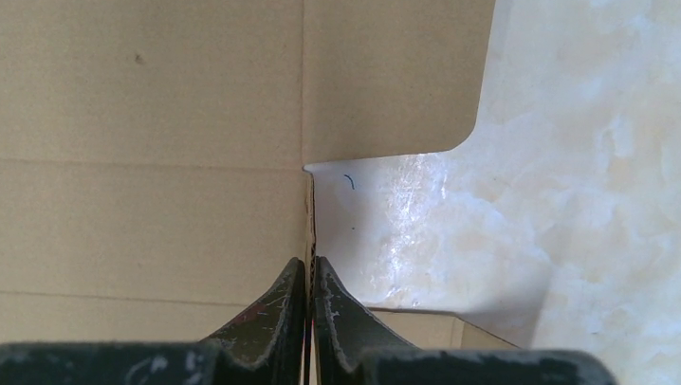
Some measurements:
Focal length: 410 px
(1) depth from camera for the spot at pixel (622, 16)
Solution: It's roughly 138 mm from the lens.
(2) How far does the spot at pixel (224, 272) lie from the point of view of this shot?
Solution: Around 166 mm.
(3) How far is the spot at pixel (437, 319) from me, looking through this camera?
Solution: About 172 mm.
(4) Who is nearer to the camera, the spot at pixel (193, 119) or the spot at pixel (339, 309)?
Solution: The spot at pixel (339, 309), it seems.
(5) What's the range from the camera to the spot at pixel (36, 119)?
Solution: It's 146 mm away.
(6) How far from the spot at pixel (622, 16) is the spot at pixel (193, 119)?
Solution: The distance is about 148 mm.
